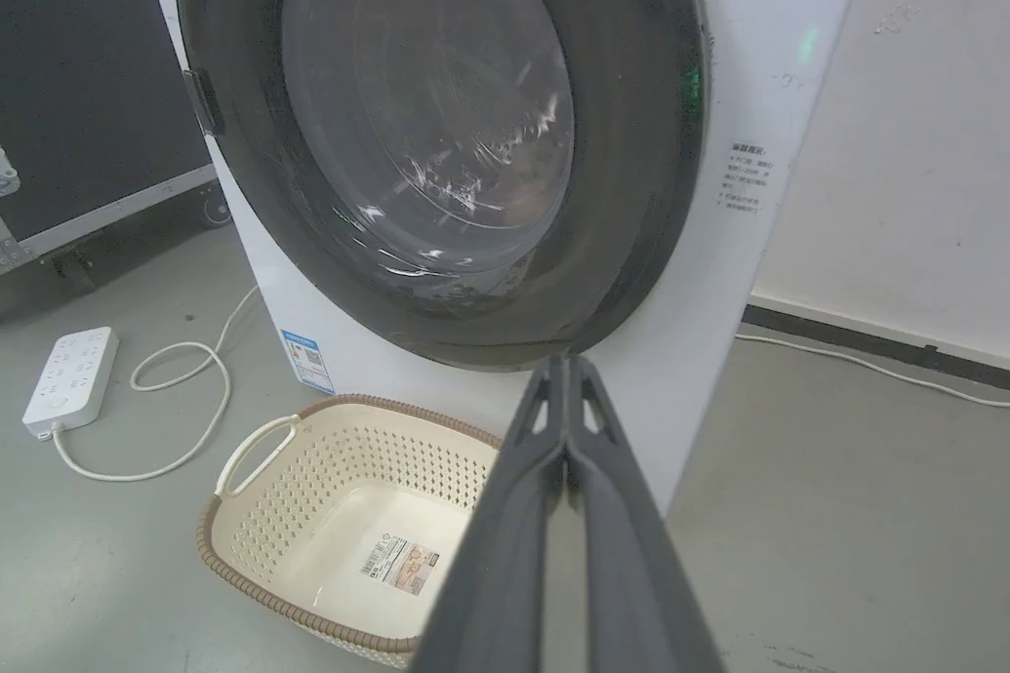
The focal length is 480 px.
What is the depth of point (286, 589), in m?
0.54
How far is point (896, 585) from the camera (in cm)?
58.2
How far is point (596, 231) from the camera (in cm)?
35.7
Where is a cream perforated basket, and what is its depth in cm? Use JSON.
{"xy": [328, 535], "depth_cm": 59.8}
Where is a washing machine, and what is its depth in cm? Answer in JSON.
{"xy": [502, 158], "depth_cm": 43.7}
